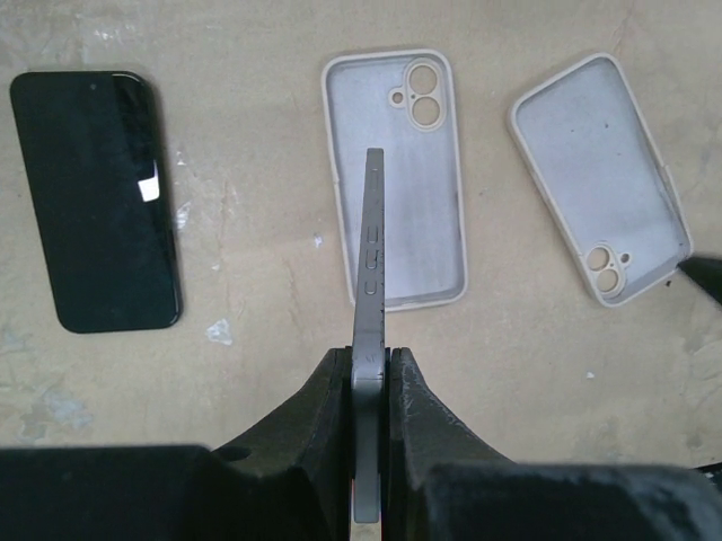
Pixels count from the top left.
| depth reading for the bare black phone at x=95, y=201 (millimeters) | 284 |
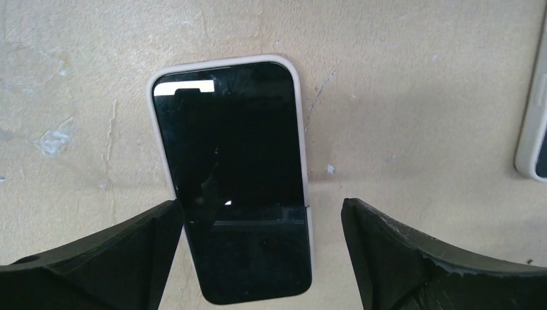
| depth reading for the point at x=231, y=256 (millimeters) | 167 |
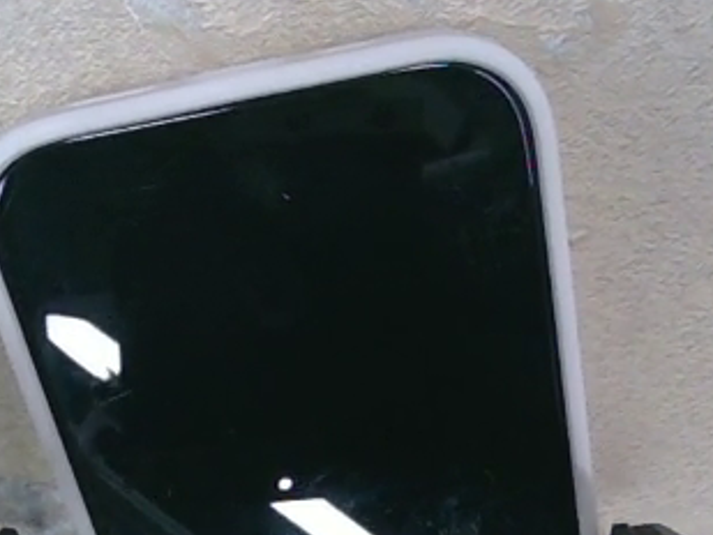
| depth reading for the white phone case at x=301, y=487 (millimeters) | 140 |
